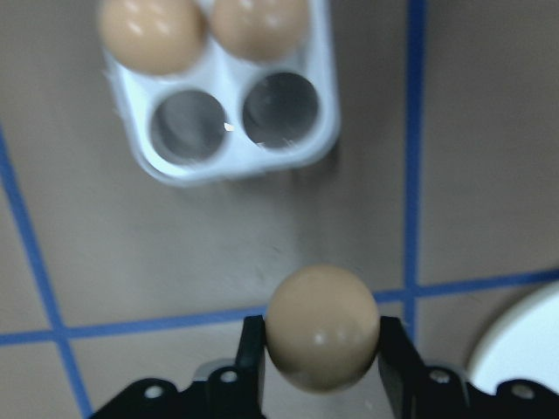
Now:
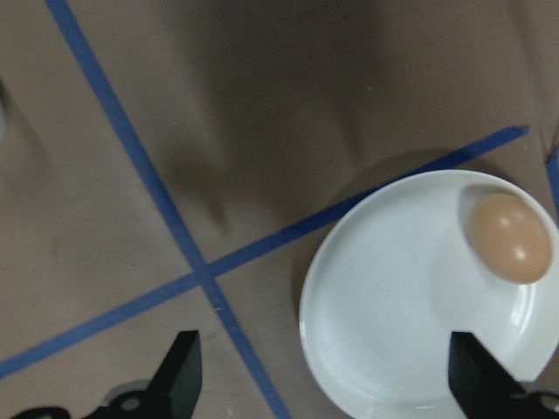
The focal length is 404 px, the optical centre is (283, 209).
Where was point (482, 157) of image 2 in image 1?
out of view
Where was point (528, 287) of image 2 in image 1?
out of view
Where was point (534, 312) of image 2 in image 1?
out of view
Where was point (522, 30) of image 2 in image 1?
out of view
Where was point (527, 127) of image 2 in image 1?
out of view
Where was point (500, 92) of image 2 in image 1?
out of view
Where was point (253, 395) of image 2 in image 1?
hidden
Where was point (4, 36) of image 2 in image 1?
out of view
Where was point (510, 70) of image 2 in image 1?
out of view
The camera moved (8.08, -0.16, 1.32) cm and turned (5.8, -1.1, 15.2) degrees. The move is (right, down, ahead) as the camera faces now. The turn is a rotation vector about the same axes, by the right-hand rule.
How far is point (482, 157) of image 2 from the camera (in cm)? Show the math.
In image 1: out of view, so can't triangulate
Depth ≈ 25.6 cm
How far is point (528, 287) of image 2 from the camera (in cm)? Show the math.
In image 1: out of view, so can't triangulate
Depth ≈ 27.7 cm
